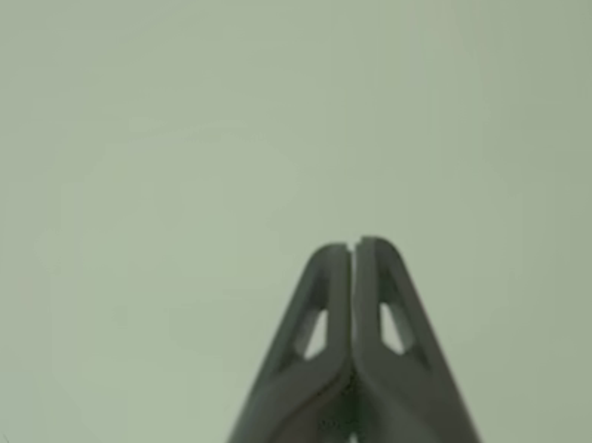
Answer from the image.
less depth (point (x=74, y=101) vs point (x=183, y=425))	point (x=74, y=101)
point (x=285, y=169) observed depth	23.5 inches
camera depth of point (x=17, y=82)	21.1 inches
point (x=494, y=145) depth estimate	23.5 inches
